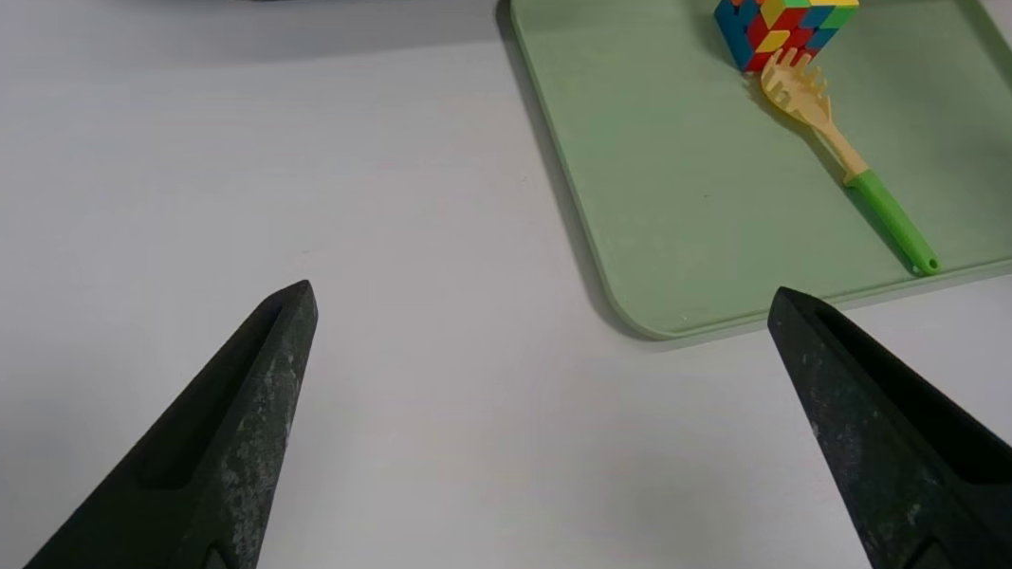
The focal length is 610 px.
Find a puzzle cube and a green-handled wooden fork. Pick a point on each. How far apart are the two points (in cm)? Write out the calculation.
Puzzle cube: pixel (782, 12), depth ≈ 37.2 cm
Green-handled wooden fork: pixel (791, 82), depth ≈ 40.8 cm
Gap across the image ≈ 3.6 cm
Depth gap = 40.8 − 37.2 = 3.6 cm
Total distance = √(gap across the image² + depth gap²) = √(3.6² + 3.6²) = 5.1 cm
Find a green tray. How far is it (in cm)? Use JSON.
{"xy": [724, 219], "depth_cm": 37.1}
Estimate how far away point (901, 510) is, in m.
0.08
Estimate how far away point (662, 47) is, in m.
0.41
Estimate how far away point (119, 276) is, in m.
0.30
